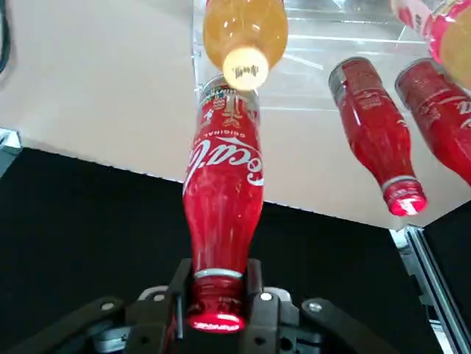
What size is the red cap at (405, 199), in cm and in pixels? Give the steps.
Actual size: about 2.7 cm
Edges: (398, 181), (412, 214)
Size in pixels = sqrt((412 - 398)^2 + (214 - 181)^2) = 36 px
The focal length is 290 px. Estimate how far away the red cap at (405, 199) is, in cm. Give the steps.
Distance = focal length * actual size / size in pixels = 290 * 2.7 / 36 = 21.8 cm
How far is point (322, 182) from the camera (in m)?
0.732
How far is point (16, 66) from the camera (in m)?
0.496
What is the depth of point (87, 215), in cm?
62.3
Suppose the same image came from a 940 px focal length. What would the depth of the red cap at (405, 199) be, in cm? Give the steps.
Distance = focal length * actual size / size in pixels = 940 * 2.7 / 36 = 70.5 cm
